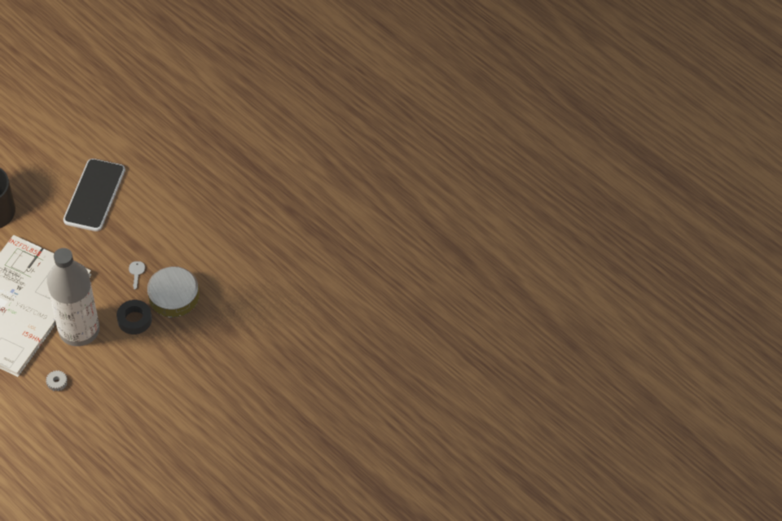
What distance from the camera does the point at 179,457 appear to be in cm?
363.5

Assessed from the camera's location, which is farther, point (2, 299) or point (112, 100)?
point (112, 100)

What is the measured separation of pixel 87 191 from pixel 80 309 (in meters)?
0.32

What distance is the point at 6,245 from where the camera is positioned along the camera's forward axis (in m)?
3.85

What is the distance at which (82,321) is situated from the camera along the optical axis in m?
3.70

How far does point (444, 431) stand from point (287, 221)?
49.2 cm

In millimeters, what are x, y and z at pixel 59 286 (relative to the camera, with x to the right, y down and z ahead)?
(-530, 41, 3617)

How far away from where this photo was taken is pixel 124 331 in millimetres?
3767

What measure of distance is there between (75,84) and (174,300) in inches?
20.81

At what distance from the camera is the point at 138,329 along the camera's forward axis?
375.4 cm

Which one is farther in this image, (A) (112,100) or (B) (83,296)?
(A) (112,100)

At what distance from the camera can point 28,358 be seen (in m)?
3.73

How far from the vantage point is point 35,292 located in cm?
379.6

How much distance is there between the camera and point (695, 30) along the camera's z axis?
4.12m

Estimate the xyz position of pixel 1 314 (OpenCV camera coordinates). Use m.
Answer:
(-0.650, 0.090, 3.772)

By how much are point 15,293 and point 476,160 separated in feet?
2.73
